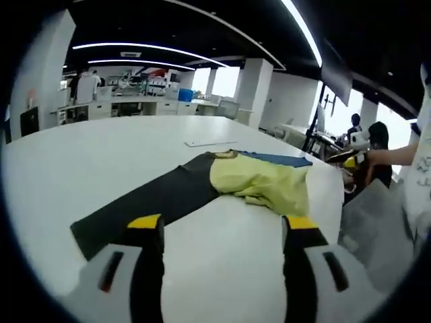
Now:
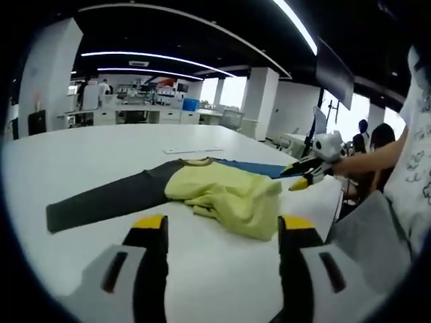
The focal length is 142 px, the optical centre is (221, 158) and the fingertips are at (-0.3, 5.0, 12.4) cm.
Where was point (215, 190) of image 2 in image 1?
[260, 181]
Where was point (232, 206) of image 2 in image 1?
[282, 193]
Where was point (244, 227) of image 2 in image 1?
[292, 210]
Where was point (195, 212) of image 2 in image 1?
[247, 202]
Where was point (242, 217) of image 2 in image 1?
[290, 201]
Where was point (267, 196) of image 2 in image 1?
[301, 183]
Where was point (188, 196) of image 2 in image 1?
[238, 188]
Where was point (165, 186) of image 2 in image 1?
[209, 180]
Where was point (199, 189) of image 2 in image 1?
[247, 180]
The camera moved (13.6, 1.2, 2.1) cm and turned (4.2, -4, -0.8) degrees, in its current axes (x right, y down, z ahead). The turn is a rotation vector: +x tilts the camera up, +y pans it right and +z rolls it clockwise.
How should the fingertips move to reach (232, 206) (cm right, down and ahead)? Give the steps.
In image 1: (282, 193)
Lens distortion: too large to triangulate
Depth by eye ≈ 26.0 cm
Right of the camera ≈ 2.2 cm
Down from the camera ≈ 9.4 cm
From the fingertips = (right, down, depth) − fingertips = (2.2, 9.4, 26.0) − (-0.3, 5.0, 12.4) = (2.5, 4.4, 13.6) cm
Between the fingers? no
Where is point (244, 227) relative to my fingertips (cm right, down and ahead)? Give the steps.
In image 1: (292, 210)
Lens distortion: too large to triangulate
Depth by eye ≈ 23.9 cm
Right of the camera ≈ 4.4 cm
Down from the camera ≈ 13.0 cm
From the fingertips = (right, down, depth) − fingertips = (4.4, 13.0, 23.9) − (-0.3, 5.0, 12.4) = (4.7, 8.0, 11.5) cm
Between the fingers? no
